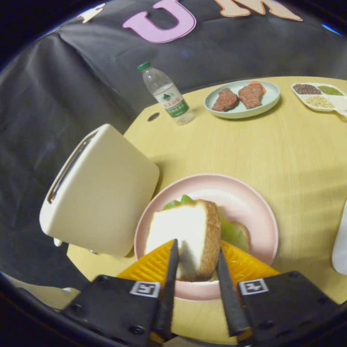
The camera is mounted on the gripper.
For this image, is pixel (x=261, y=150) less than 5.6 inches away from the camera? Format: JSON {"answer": false}
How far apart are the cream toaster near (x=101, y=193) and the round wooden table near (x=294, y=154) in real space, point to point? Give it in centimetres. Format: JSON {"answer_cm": 31.7}
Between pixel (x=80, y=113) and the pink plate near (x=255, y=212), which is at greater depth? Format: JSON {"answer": "pixel (x=80, y=113)"}
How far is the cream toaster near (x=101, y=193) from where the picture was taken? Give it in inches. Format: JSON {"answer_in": 8.6}
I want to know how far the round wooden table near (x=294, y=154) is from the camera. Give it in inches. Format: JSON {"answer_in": 8.1}
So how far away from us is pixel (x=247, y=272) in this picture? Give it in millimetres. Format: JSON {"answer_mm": 73}
